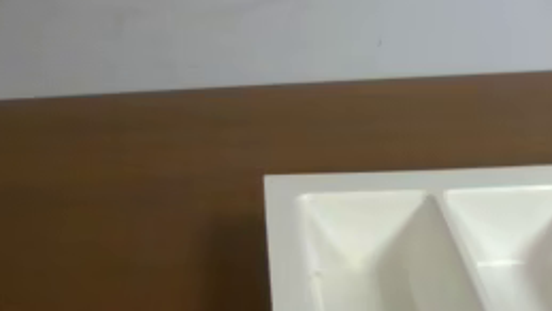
closer one? the point at x=307, y=58 / the point at x=107, y=162
the point at x=107, y=162
Find the depth of the point at x=254, y=71.
roughly 62.1 cm
The point at x=18, y=190: less than 30 cm from camera? Yes or no?
no
